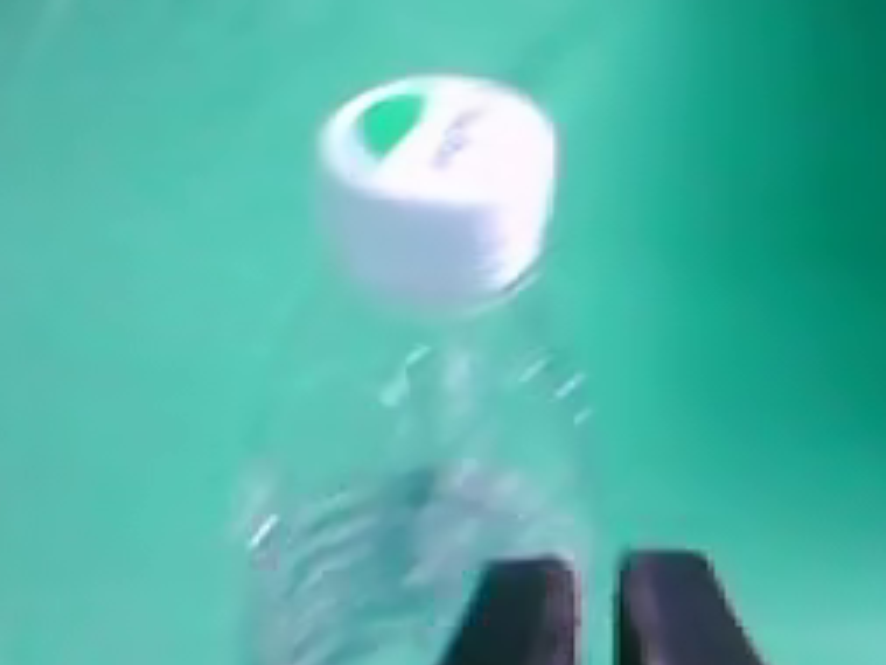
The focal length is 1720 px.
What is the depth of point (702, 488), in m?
0.435
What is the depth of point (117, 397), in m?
0.457
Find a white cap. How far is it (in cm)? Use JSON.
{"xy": [439, 166], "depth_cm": 21.4}
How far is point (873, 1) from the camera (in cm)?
64.3
